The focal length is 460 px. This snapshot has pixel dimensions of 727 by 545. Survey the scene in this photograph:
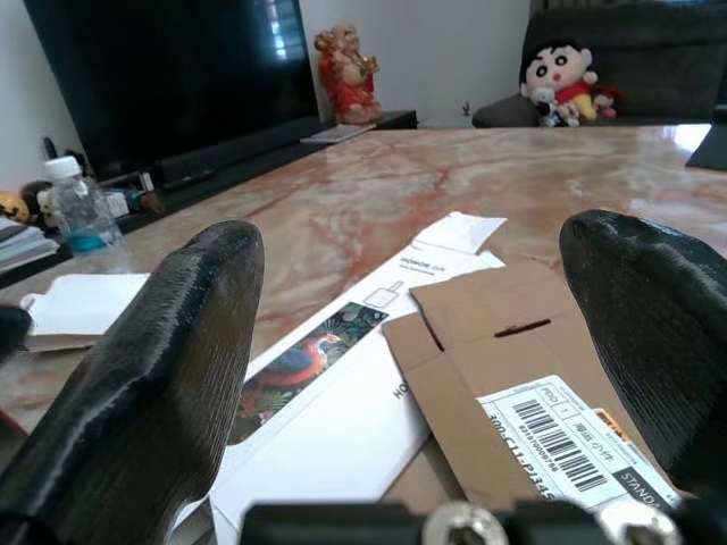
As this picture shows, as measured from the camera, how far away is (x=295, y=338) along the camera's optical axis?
11.68 inches

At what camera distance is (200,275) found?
68 mm

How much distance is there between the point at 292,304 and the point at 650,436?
1.101 ft

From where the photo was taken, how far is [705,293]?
61mm

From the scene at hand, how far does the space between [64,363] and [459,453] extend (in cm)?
31.3

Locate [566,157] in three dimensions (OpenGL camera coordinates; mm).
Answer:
(296, 159, -666)

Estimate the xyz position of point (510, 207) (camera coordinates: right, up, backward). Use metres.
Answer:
(0.169, 0.068, -0.523)

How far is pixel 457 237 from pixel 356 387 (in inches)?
7.31

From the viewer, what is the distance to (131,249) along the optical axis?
580mm

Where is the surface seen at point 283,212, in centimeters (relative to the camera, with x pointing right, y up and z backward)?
(-10.4, 7.3, -61.6)

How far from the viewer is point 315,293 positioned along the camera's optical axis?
0.407 meters

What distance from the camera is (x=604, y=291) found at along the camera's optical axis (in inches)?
3.30

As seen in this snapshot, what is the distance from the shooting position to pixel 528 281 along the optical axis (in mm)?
321

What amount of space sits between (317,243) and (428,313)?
0.235m

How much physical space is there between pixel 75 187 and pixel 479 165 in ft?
1.704

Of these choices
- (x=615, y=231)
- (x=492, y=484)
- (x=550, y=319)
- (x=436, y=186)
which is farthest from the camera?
(x=436, y=186)

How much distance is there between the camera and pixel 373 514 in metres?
0.047

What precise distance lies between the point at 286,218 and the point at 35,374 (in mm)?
320

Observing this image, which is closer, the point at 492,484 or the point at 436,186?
the point at 492,484

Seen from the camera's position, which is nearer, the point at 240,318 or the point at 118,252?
the point at 240,318

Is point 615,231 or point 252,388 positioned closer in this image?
point 615,231

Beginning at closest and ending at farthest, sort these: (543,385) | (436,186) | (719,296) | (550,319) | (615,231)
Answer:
1. (719,296)
2. (615,231)
3. (543,385)
4. (550,319)
5. (436,186)

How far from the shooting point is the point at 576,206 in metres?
0.501
